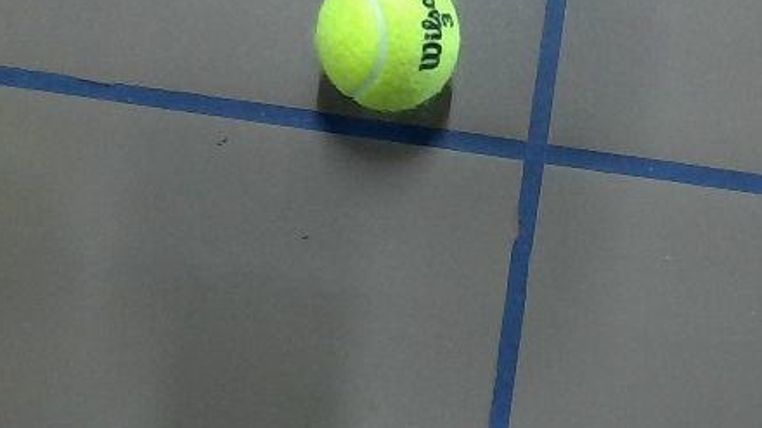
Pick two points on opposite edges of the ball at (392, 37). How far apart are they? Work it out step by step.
True size ~ 6.5 cm
Endpoints: (316, 37), (459, 37)
Size in the image = 459 - 316 = 143 px
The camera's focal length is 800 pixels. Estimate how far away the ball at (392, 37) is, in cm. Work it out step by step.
Distance from the camera = focal length * true size / size in the image = 800 * 6.5 / 143 = 36.4 cm
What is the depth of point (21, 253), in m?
0.408
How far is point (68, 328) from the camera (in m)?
0.404
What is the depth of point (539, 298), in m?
0.400
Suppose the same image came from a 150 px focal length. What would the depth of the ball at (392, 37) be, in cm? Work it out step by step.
Distance from the camera = focal length * true size / size in the image = 150 * 6.5 / 143 = 6.8 cm
